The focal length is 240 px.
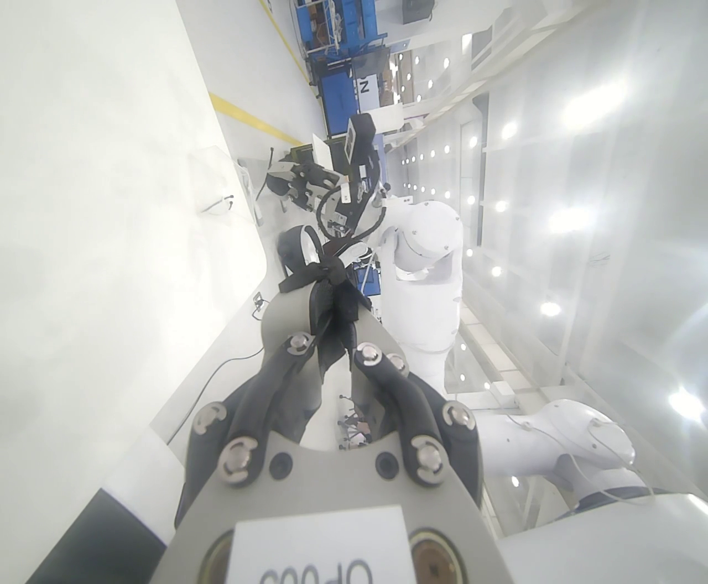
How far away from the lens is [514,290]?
514.6 centimetres

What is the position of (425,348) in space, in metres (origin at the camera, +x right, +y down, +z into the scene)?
(0.118, 0.080, 0.341)

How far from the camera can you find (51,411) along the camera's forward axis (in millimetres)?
172

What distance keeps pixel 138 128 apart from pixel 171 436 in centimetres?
116.5

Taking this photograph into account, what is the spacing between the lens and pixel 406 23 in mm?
4126

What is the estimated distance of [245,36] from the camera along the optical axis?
87.53 inches

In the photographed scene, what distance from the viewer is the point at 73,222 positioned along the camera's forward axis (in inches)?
7.93

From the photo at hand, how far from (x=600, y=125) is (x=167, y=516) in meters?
5.611

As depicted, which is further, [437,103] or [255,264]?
[437,103]

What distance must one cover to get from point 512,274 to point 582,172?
2.045 metres

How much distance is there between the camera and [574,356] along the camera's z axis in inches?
165.94

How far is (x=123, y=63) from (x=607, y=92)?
5.378 metres

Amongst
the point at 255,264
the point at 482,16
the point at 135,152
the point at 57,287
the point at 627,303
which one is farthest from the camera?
the point at 482,16

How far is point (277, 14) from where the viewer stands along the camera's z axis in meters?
3.245

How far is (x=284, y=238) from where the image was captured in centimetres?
221.1

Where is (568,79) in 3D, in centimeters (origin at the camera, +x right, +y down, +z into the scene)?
(338.1, -311.1, 364.8)

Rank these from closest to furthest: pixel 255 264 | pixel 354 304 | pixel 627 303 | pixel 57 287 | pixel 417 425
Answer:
pixel 417 425, pixel 354 304, pixel 57 287, pixel 255 264, pixel 627 303

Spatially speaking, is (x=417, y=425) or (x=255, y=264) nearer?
(x=417, y=425)

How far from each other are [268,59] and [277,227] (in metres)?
2.000

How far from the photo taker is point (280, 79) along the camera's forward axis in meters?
2.998

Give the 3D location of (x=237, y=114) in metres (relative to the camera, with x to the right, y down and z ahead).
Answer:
(-0.790, -1.346, 1.894)

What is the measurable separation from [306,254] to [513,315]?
5.151 meters

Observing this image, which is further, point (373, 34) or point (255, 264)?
point (373, 34)
